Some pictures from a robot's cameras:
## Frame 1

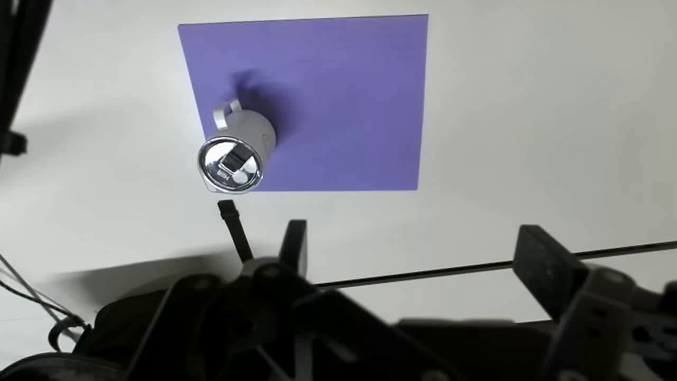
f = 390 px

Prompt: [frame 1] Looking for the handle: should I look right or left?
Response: left

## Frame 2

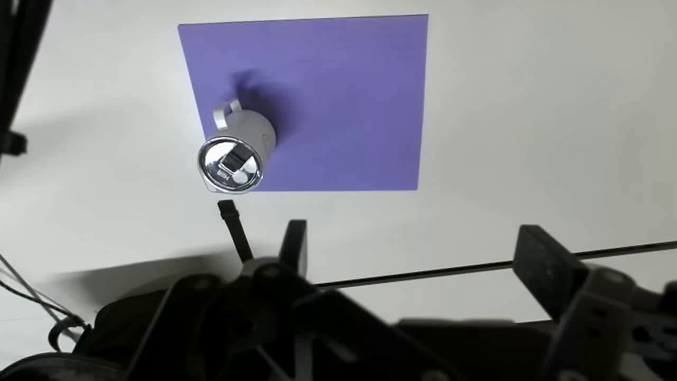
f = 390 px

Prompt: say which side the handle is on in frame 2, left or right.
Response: left

